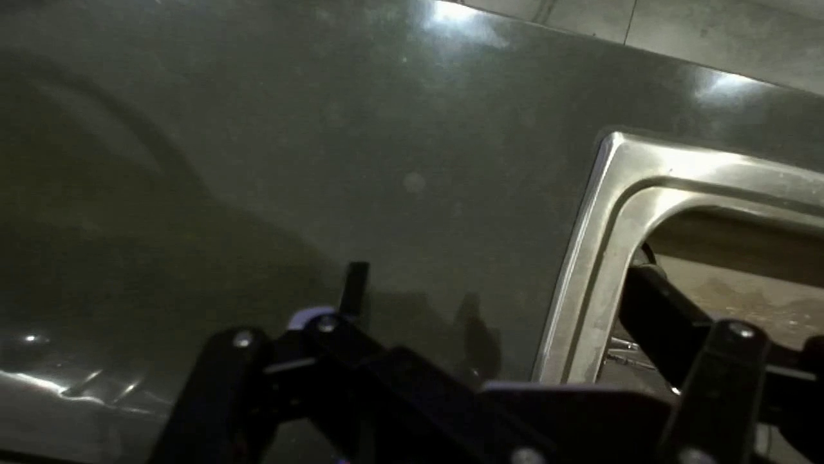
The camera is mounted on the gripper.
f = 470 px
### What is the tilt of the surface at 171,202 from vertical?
Approx. 90°

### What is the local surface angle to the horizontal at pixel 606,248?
Approx. 14°

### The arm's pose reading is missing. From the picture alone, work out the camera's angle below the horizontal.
Approx. 81°

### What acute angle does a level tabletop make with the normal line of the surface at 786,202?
Approx. 71°

